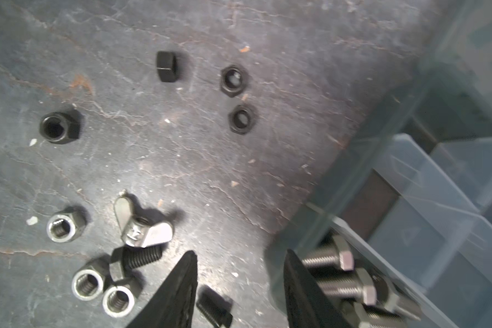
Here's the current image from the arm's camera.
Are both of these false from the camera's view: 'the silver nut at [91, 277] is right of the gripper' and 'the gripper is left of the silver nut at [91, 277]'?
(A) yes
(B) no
(A) yes
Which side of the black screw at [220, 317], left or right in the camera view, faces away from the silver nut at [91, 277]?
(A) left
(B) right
(B) right
